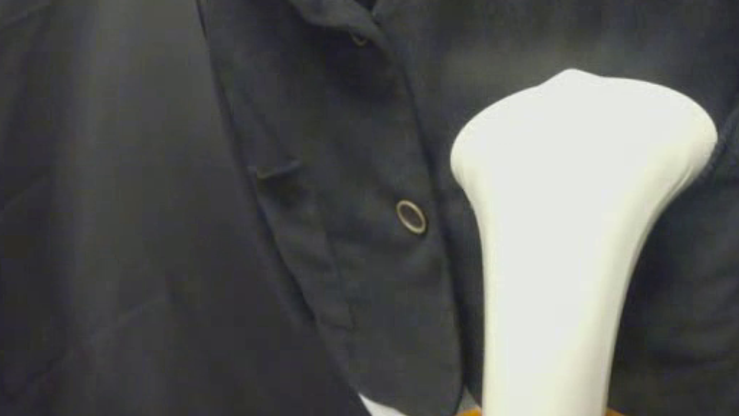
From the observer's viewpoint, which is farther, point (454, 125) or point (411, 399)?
point (411, 399)

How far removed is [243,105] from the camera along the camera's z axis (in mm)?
317

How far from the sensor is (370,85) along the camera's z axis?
23.6cm

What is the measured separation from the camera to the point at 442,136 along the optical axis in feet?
0.740

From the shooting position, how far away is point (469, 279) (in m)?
0.247

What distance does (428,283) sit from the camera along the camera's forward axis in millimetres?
259

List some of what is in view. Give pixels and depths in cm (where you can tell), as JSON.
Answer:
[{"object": "white plastic garment steamer", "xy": [561, 281]}, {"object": "round metal-rimmed button", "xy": [412, 217], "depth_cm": 25.1}]

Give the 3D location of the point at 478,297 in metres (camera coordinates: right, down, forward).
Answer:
(0.059, 0.057, 0.249)

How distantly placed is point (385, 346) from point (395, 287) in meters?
0.060

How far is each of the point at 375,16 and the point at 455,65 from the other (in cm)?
5.6

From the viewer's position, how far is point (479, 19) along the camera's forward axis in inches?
7.63

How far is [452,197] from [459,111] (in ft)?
0.166

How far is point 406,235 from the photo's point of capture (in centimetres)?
25.9

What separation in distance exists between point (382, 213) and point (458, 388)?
13.3cm

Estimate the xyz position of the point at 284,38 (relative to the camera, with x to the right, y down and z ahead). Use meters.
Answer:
(-0.061, -0.117, 0.267)

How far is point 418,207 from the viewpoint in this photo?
0.245m
